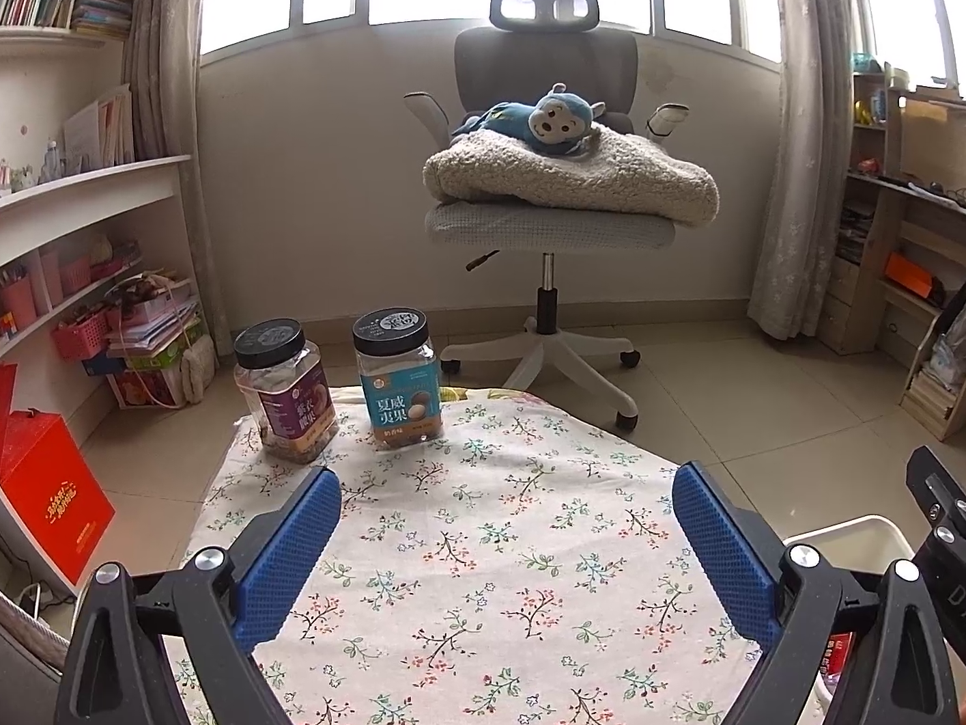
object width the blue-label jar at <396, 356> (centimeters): 9.4
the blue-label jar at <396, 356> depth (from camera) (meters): 0.470
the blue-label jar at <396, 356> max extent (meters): 0.174
